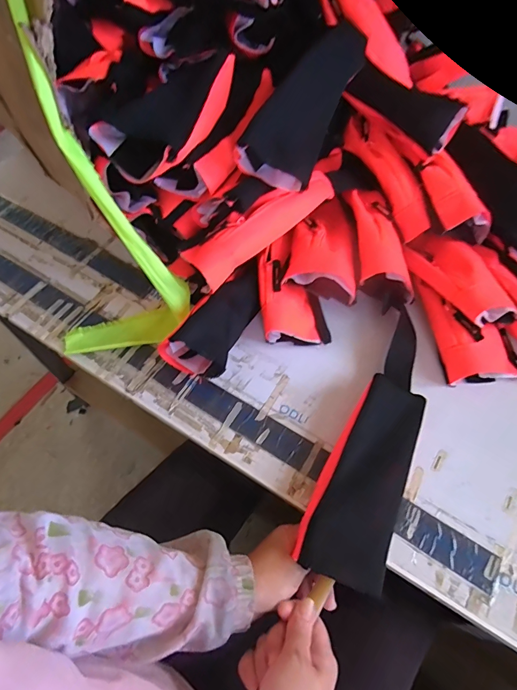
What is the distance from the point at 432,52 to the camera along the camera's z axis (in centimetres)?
61.4

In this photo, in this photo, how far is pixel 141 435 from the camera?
1.20 m

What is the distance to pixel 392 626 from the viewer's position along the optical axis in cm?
45.8

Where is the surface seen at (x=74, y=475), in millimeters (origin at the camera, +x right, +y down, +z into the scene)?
(-553, 391, 1178)

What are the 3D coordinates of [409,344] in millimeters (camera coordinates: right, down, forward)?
(198, 0, 516)

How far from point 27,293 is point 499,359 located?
67.0 centimetres

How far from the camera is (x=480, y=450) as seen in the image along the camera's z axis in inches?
18.43

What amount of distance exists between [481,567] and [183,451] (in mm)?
372

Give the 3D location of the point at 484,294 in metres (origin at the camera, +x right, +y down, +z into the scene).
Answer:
(0.269, -0.060, 0.467)

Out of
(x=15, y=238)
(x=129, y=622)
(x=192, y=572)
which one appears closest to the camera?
(x=129, y=622)

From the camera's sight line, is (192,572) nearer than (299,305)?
Yes

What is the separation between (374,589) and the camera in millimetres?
362

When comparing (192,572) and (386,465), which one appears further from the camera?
(386,465)

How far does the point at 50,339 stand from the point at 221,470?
1.010ft

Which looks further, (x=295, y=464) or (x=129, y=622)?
(x=295, y=464)

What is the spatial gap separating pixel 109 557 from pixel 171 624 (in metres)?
0.09

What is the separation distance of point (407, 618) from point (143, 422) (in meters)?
0.92

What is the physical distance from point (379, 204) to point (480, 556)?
444 millimetres

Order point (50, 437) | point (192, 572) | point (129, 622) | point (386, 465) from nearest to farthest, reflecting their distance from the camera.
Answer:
point (129, 622) → point (192, 572) → point (386, 465) → point (50, 437)

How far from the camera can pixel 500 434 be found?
475 mm

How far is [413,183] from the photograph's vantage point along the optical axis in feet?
1.74

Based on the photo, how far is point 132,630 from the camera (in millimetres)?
327

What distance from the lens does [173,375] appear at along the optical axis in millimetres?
523
